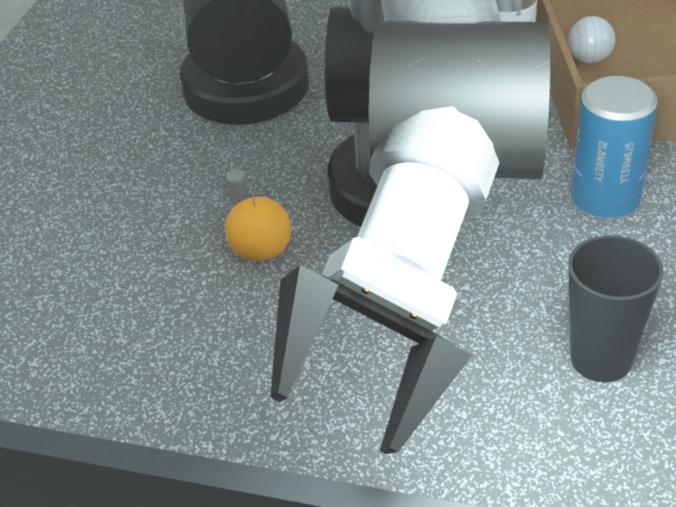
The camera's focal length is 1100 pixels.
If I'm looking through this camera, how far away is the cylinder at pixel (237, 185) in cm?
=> About 107.5cm
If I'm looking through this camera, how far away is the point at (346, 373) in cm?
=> About 91.7cm
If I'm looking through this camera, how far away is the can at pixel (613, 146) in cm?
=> About 97.5cm
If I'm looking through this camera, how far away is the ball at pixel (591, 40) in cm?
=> About 118.7cm
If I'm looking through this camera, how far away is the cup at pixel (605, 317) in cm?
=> About 83.1cm
